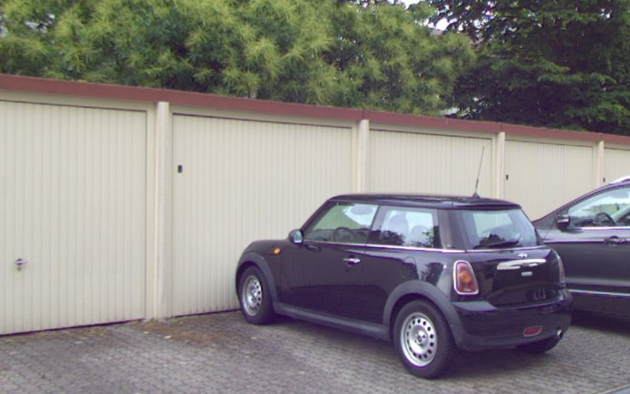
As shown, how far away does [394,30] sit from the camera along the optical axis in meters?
14.2

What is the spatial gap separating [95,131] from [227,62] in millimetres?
3671

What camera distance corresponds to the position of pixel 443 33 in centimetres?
1554

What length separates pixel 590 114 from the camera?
19.5 metres

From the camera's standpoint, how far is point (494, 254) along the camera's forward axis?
6.06 m

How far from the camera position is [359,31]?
1384cm

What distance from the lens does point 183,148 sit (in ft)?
27.5

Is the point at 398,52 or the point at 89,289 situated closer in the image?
the point at 89,289

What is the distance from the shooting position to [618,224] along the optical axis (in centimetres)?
768

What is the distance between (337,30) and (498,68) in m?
8.12

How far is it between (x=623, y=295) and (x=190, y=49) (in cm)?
671

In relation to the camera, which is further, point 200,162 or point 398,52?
point 398,52

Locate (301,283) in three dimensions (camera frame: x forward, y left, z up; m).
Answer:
(9.35, 0.16, -1.03)

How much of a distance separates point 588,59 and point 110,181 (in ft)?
54.0

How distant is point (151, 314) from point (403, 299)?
3.05 meters

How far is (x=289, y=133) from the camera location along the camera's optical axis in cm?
928

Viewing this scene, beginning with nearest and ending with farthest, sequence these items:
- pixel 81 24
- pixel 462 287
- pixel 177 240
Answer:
pixel 462 287
pixel 177 240
pixel 81 24

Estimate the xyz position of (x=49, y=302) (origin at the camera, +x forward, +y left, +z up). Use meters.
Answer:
(7.52, 2.58, -0.99)

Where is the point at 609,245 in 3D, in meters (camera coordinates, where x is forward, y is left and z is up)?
(7.73, -3.06, -0.49)

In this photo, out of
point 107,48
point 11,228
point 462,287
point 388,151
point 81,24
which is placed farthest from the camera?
point 107,48

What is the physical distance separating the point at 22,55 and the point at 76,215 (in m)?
4.83

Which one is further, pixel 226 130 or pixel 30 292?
pixel 226 130

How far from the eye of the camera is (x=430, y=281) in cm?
606
